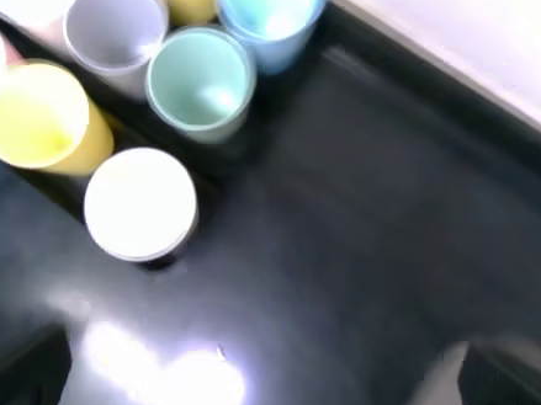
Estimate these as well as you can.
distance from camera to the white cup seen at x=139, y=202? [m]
about 0.296 m

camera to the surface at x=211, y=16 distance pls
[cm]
about 37.3 cm

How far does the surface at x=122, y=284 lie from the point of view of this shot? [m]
about 0.371 m

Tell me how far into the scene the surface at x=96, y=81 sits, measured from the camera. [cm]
about 38.0 cm

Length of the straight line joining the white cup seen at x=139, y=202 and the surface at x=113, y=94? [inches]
about 5.7 in

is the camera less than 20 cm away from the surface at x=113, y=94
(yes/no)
no

